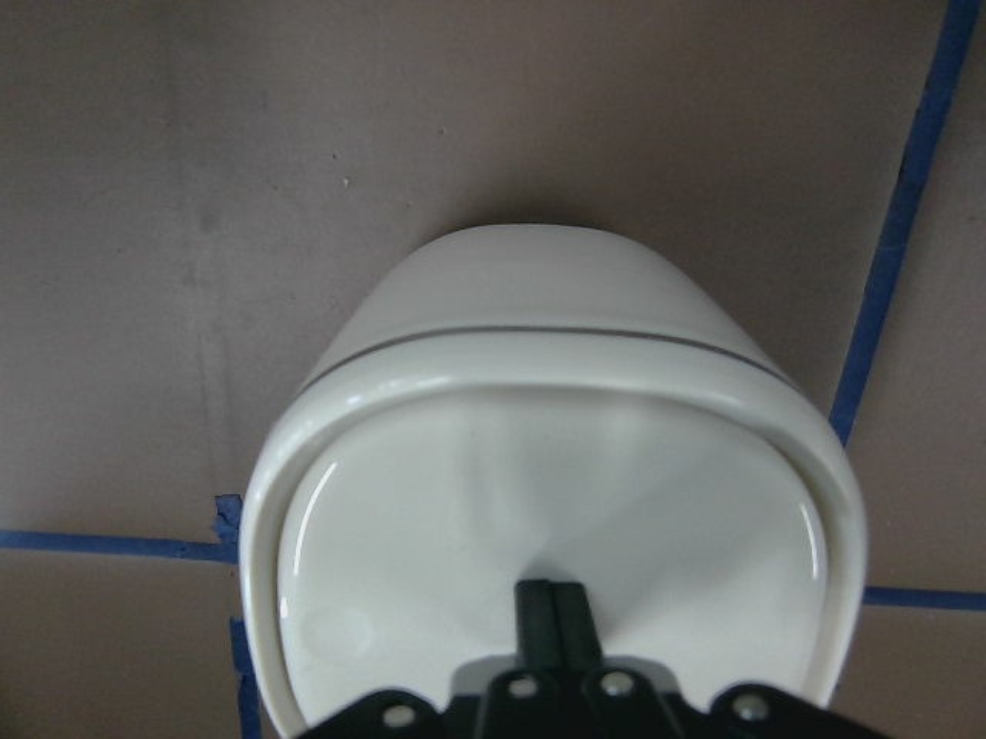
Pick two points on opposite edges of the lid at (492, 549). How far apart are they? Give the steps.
True span ≈ 11.0 cm
Edges: (278, 561), (821, 533)
Span in the image = √((821 - 278)² + (561 - 533)²) = 544 px
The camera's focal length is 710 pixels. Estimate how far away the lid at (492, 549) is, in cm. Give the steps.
Distance = focal length × true span / span in the image = 710 × 11.0 / 544 = 14.4 cm
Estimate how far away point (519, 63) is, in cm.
22.8
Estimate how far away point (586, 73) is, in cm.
22.8
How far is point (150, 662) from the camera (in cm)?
33.8
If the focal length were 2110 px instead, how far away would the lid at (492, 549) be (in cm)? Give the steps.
Distance = focal length × true span / span in the image = 2110 × 11.0 / 544 = 42.7 cm
